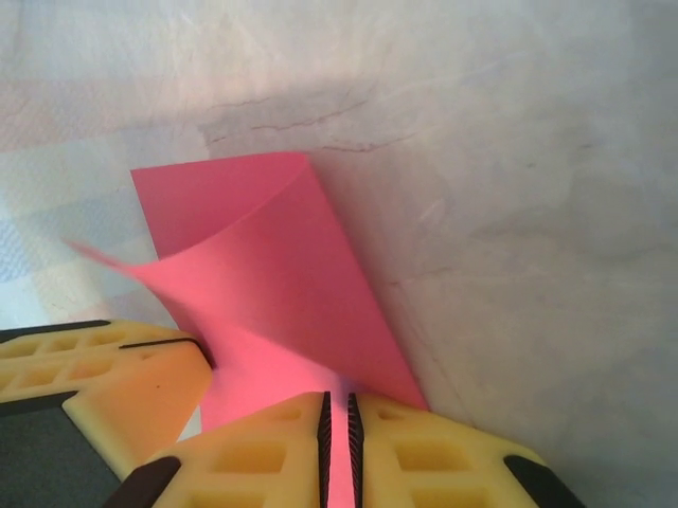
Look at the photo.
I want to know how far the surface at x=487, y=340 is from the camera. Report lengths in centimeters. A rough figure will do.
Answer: 7
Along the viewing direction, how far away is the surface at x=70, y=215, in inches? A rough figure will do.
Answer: 7
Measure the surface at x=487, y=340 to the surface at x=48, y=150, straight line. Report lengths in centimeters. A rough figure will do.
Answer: 18
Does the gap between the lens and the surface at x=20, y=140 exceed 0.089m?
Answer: Yes.
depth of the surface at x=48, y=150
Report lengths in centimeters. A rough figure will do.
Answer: 17
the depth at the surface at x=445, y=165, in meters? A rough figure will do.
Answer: 0.06
